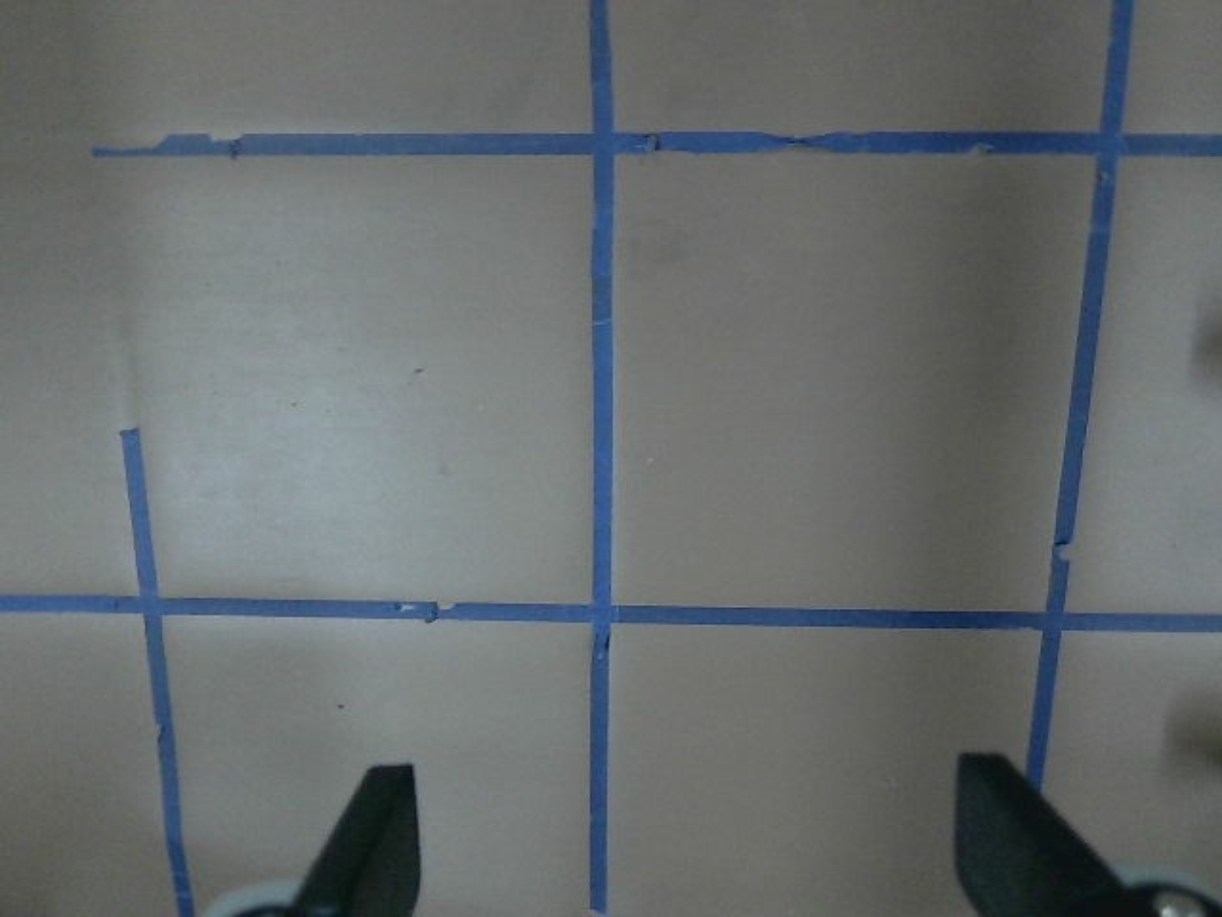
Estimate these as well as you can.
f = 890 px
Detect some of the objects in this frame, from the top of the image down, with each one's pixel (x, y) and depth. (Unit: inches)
blue tape: [1112, 111], 16.2 in
blue tape: [178, 144], 16.9 in
blue tape: [1133, 144], 16.3 in
blue tape: [604, 149], 16.7 in
blue tape: [10, 602], 19.4 in
blue tape: [1150, 623], 18.7 in

